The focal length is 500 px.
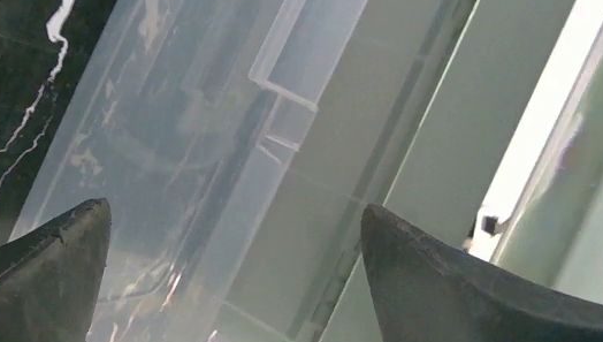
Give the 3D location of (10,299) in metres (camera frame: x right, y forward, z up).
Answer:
(-0.051, 0.082, -0.023)

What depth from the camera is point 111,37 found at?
208 millimetres

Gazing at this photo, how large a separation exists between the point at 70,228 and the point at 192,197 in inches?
9.35

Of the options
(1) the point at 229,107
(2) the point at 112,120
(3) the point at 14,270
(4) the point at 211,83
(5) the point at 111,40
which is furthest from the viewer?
(1) the point at 229,107

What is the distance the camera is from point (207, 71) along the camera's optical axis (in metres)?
0.295

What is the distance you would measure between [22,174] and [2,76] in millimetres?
47

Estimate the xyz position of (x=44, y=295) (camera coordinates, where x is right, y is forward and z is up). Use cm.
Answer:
(-5.2, 9.7, -2.5)

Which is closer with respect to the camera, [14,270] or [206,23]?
[14,270]

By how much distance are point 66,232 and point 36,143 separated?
0.106 meters

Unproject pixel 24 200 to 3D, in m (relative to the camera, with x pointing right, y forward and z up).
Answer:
(-0.120, 0.204, -0.013)

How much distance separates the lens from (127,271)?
31.0 cm

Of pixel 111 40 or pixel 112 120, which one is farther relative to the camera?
pixel 112 120

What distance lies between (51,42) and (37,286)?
4.83 inches

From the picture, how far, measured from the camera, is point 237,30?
306 millimetres

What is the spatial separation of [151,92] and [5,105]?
87 mm

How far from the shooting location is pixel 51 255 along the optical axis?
10.0 cm

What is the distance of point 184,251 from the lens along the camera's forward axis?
0.375 m

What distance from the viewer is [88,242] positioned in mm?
124

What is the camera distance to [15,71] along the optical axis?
17.1 centimetres

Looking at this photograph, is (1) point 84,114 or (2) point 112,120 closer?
(1) point 84,114

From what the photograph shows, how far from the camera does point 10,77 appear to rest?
0.171 m

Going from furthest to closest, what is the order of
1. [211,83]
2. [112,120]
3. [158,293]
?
[158,293]
[211,83]
[112,120]
